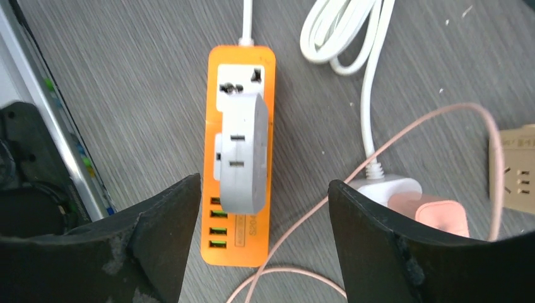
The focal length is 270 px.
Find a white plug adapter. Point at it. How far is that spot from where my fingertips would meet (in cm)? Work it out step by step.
Where the fingertips would meet: pixel (263, 183), depth: about 14.9 cm
White plug adapter: pixel (246, 113), depth: about 13.2 cm
Forward = object depth - fingertip depth = 13.2 - 14.9 = -1.7 cm
Right of the fingertips: about -0.8 cm
Down from the fingertips: about -3.5 cm
Total distance = sqrt(forward^2 + right^2 + down^2) = sqrt((-1.7)^2 + (-0.8)^2 + (-3.5)^2) = 4.0 cm
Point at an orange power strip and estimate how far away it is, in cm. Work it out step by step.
Pixel: (235, 236)
Opposite edges: (233, 266), (242, 46)
Apparent size = sqrt((242 - 233)^2 + (266 - 46)^2) = 220 px
True size: about 15.7 cm
Depth = focal length * true size / apparent size = 270 * 15.7 / 220 = 19.3 cm
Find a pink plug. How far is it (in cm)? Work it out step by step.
Pixel: (439, 213)
Opposite edges: (389, 198), (467, 221)
Apparent size = sqrt((467 - 389)^2 + (221 - 198)^2) = 81 px
True size: about 4.8 cm
Depth = focal length * true size / apparent size = 270 * 4.8 / 81 = 16.0 cm
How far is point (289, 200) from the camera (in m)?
0.224
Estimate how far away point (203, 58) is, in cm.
22.8
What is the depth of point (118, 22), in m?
0.231
